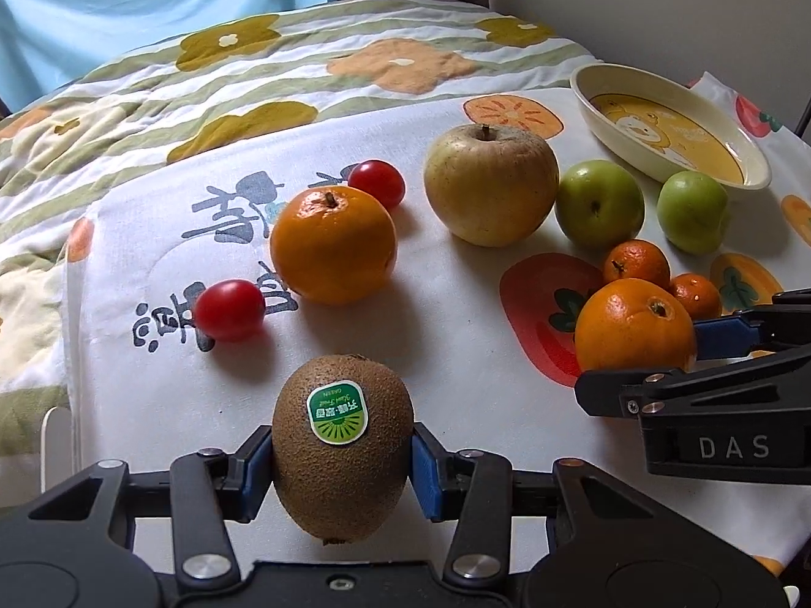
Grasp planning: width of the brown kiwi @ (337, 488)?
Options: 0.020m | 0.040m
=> 0.040m
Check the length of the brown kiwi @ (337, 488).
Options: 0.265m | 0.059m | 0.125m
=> 0.059m
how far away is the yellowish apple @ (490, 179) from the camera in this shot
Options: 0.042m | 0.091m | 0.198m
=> 0.198m
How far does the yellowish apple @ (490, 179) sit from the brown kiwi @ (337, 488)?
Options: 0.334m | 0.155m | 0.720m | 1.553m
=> 0.155m
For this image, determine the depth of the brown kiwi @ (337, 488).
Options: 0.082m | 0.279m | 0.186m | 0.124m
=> 0.124m
